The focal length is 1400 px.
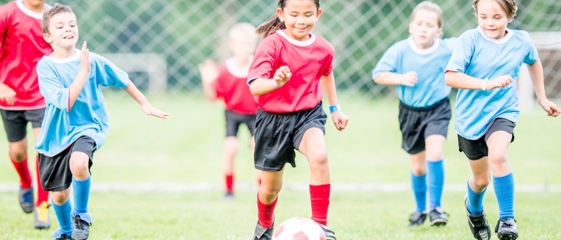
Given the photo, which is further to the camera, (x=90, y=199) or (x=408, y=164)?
(x=408, y=164)

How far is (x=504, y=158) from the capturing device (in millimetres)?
7928

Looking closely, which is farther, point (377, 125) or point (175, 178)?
point (377, 125)

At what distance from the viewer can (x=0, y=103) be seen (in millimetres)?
10484

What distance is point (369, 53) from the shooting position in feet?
84.3

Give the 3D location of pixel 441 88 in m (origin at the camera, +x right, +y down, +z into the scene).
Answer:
(1.20, -0.23, 10.38)

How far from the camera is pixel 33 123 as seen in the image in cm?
1042

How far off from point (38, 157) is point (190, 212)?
2.90m

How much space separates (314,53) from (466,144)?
1223mm

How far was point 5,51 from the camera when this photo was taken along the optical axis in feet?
33.9

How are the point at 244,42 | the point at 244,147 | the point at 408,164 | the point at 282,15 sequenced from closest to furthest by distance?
the point at 282,15, the point at 244,42, the point at 408,164, the point at 244,147

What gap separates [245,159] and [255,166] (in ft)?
48.9

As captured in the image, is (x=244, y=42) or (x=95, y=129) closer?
(x=95, y=129)

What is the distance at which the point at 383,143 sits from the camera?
2650 centimetres

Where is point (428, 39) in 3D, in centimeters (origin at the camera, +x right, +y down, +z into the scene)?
(109, -59, 1033)

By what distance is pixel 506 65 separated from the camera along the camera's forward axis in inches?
318

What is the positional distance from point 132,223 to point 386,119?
24.9 meters

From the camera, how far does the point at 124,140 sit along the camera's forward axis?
2724 centimetres

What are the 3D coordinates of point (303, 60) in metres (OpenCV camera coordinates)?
(0.13, -0.33, 7.76)

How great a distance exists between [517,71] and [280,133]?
147cm

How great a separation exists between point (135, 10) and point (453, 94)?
963cm

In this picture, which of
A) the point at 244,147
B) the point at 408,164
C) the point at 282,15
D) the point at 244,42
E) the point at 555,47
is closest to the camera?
the point at 282,15

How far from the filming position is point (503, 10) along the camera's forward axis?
8.01 meters
